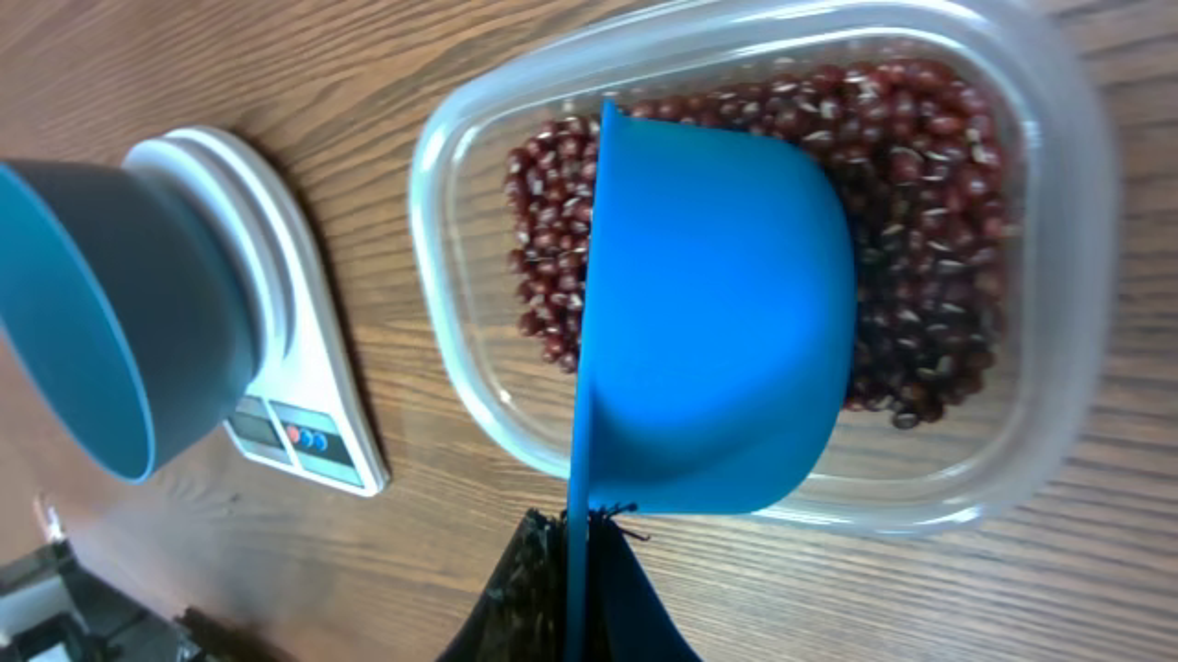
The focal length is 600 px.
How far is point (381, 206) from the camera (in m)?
0.287
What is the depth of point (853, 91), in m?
0.141
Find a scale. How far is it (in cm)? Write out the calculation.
Position in the image: (297, 425)
Opposite edges: (188, 127), (328, 484)
Size in pixels = √((328 - 188)² + (484 - 127)²) = 383 px
Real size ≈ 21.9 cm
Distance from the camera = focal length · real size / size in pixels = 600 · 21.9 / 383 = 34.3 cm
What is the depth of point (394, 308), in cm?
30.8
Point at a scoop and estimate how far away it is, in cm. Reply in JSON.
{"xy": [718, 322], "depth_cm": 10.3}
